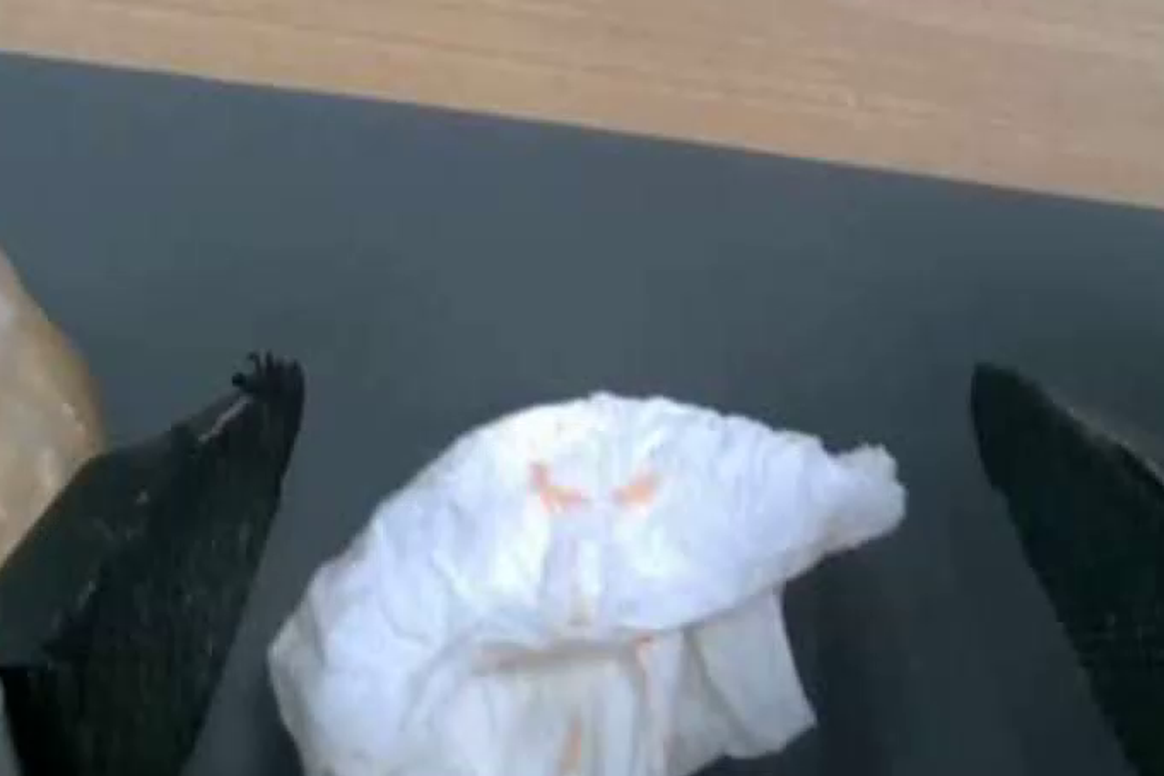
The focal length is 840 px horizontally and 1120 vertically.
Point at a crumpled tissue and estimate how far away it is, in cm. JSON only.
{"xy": [582, 628], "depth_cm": 10.3}
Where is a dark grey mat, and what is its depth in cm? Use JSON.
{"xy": [477, 236], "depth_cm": 19.0}
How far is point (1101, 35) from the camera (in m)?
0.302
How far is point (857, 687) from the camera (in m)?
0.140
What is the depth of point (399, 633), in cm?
10.3
